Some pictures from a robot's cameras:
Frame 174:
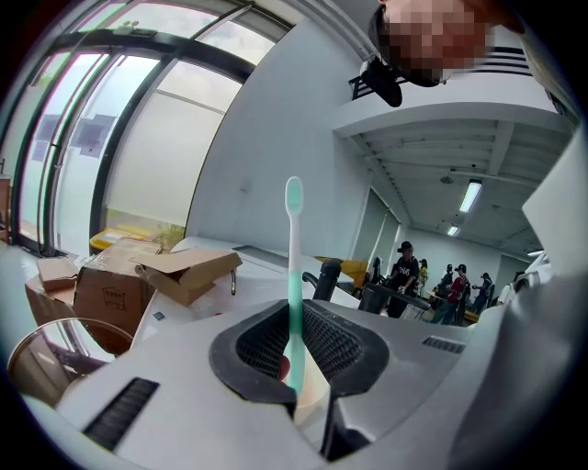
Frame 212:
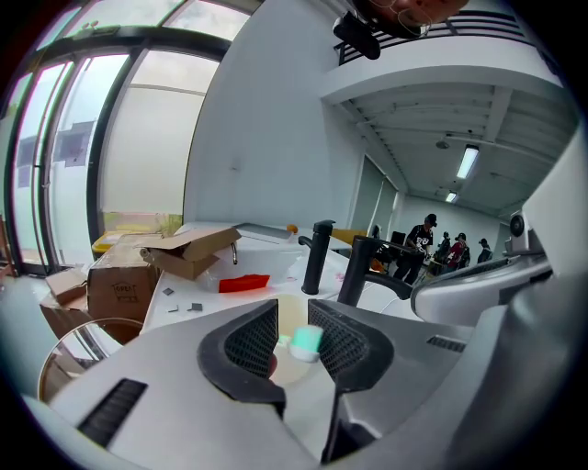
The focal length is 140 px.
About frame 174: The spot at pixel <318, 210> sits 1.70m from the camera.
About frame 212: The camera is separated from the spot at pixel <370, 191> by 2.95m.
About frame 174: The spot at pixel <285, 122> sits 1.20m from the camera.
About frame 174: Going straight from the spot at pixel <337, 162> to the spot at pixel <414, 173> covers 1.73m.
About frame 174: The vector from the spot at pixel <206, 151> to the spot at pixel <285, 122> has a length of 0.85m.
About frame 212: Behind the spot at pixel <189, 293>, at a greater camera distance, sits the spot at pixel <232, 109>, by 0.64m.
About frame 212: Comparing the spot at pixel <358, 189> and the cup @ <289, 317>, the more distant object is the spot at pixel <358, 189>.
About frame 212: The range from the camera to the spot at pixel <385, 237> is 4.58m.
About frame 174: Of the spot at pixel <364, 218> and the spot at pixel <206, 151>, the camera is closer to the spot at pixel <206, 151>.
